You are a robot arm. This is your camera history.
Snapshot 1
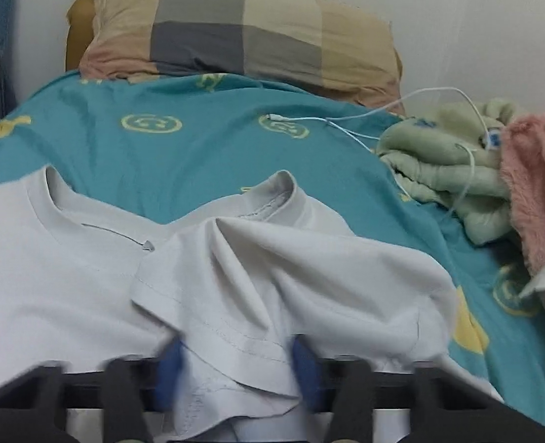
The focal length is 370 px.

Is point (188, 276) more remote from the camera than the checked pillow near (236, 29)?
no

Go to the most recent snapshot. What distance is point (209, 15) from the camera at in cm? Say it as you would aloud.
sixty-two centimetres

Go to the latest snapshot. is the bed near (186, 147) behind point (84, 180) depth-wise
yes

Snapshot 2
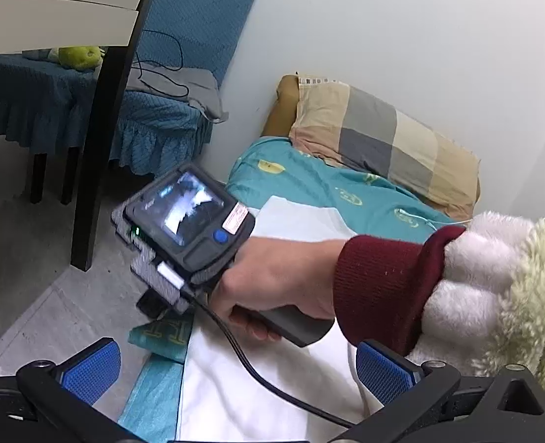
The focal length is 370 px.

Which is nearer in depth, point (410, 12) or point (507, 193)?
point (410, 12)

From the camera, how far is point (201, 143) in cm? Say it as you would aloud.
one hundred thirteen centimetres

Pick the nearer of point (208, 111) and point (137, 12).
point (137, 12)

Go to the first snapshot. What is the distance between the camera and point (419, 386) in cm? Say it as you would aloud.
eight centimetres

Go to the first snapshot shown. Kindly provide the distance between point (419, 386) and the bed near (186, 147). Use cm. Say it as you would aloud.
thirty-four centimetres

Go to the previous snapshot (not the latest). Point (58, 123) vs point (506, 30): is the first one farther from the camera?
no

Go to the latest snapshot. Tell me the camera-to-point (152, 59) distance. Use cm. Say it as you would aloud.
one hundred eighteen centimetres

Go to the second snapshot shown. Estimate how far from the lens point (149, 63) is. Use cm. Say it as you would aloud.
one hundred sixteen centimetres

